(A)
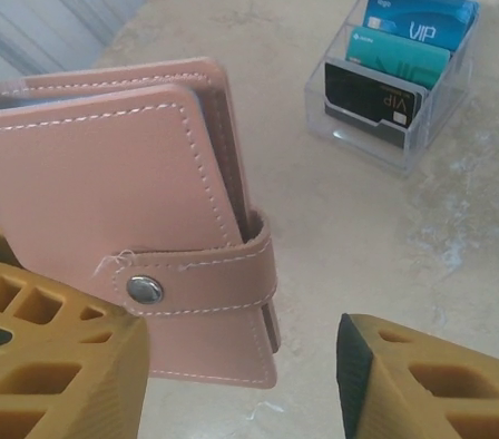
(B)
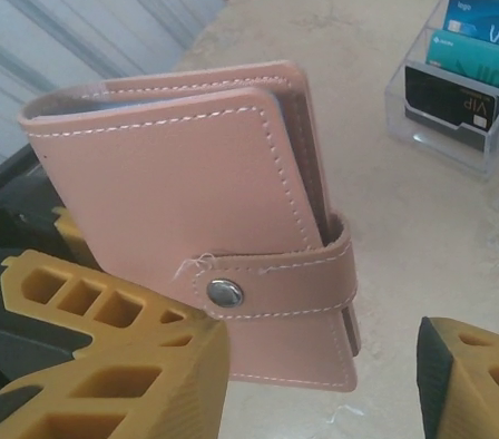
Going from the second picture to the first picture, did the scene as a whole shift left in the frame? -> yes
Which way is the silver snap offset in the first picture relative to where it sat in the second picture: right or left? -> left
